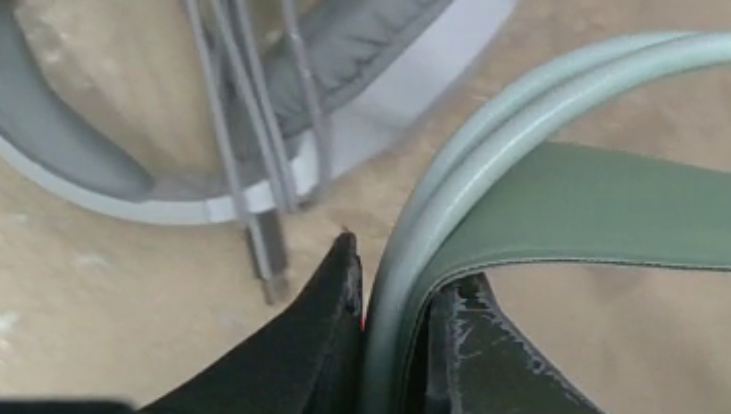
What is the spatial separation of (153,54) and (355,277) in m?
0.26

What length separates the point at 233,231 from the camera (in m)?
0.38

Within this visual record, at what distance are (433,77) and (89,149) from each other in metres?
0.12

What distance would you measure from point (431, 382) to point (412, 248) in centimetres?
3.1

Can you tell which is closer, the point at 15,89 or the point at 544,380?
the point at 544,380

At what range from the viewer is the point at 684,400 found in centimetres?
44.7

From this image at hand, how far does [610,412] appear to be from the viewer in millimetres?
435

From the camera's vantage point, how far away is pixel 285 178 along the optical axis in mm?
318

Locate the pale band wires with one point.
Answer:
[540,99]

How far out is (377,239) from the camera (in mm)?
395

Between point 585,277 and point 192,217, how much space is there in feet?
0.65

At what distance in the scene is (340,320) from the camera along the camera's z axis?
10.6 centimetres

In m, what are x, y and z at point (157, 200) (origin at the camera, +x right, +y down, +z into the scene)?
(-0.072, -0.003, 0.321)

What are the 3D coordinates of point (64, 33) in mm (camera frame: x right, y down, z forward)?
(-116, -68, 352)

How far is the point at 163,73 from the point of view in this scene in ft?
1.19

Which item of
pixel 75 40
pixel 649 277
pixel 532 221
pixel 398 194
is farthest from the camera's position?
pixel 649 277

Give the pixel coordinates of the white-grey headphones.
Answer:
(192,17)

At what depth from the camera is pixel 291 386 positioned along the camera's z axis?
0.09 meters

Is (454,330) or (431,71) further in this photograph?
(431,71)
